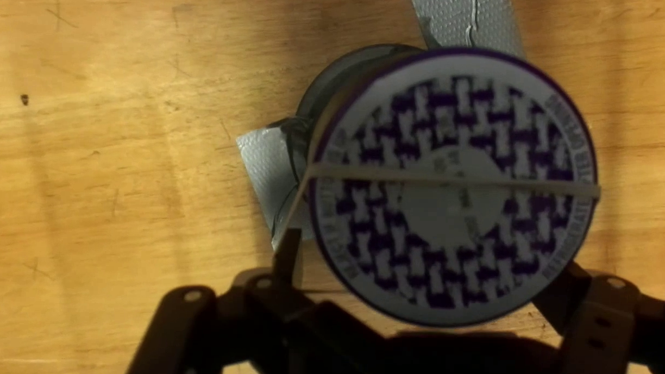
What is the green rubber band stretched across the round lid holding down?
The band stretched across the lid isn't green; it's a pale beige colour.
I'd like to know which is nearer the camera: the spot at pixel <27, 244> or the spot at pixel <408, 215>.
the spot at pixel <408, 215>
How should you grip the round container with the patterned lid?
Gently by its sides, keeping it upright
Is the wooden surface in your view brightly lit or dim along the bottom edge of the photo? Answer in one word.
Dim
Can you measure the spot at pixel <99, 298> to the lid at pixel <455, 224> (m)?
0.237 m
